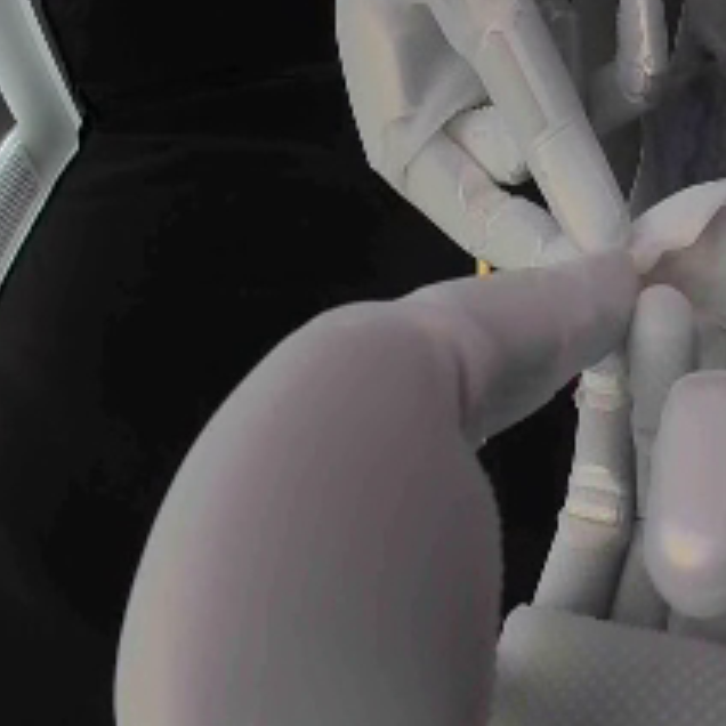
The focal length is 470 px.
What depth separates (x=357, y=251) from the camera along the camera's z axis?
0.954 m

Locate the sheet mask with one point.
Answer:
(720, 224)

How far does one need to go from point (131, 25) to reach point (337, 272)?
93.7 cm

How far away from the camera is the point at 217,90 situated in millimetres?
1307

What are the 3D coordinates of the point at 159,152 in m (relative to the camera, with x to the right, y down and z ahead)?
(-0.605, -0.473, 1.278)

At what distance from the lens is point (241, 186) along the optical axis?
111.8 centimetres

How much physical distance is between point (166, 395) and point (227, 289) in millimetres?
216

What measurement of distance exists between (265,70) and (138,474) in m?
0.878

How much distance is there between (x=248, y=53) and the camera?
1.181m

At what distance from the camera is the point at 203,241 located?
1081 millimetres

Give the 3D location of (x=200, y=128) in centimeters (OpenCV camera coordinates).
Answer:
(-48.0, -51.8, 126.4)

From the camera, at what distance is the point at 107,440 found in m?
0.939

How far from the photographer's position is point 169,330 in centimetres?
100.4

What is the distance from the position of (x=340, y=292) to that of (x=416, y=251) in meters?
0.161

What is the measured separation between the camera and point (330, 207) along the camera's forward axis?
1017mm
